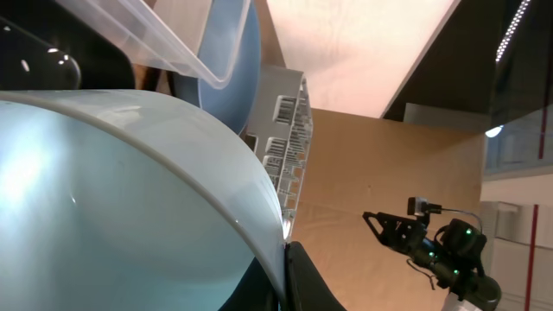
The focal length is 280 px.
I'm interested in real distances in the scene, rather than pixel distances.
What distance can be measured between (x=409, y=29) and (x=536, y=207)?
2.906 m

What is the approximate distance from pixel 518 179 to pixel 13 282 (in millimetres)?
2491

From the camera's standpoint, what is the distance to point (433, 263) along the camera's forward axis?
57.3 centimetres

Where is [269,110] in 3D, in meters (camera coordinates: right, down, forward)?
(-0.021, -0.100, 0.611)

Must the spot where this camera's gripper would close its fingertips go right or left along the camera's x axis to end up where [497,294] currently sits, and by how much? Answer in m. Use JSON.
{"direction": "right", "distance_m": 0.420}

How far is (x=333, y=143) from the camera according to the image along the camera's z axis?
1.198 meters

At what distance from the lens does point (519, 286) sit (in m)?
2.631

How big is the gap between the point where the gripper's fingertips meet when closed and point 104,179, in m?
0.081

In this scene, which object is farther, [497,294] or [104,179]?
[497,294]

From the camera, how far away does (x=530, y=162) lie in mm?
1858

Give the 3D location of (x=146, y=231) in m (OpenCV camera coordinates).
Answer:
(-0.062, 0.036, 0.131)

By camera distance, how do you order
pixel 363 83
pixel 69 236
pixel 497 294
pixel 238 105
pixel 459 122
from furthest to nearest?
pixel 459 122
pixel 363 83
pixel 497 294
pixel 238 105
pixel 69 236

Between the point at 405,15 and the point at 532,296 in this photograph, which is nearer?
the point at 405,15

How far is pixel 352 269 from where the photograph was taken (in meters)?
1.111

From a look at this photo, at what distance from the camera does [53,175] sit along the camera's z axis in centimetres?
10.9

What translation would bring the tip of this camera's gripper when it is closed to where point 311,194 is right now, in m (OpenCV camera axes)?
(0.139, 0.129, 1.088)

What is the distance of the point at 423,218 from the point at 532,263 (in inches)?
118.03

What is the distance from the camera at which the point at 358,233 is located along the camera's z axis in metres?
1.128

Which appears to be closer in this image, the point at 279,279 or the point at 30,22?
the point at 279,279

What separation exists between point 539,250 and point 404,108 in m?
2.520

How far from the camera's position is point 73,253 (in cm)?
11.8

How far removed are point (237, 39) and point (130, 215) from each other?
0.177 m

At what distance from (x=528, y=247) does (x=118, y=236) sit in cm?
351.8

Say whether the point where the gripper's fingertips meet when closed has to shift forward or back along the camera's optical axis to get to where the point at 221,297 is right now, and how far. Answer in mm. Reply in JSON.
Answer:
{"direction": "forward", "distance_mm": 35}

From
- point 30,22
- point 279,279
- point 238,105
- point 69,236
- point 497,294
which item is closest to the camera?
point 279,279

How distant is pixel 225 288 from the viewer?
0.131 metres

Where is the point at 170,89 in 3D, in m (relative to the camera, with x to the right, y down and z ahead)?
(-0.125, -0.078, 0.325)
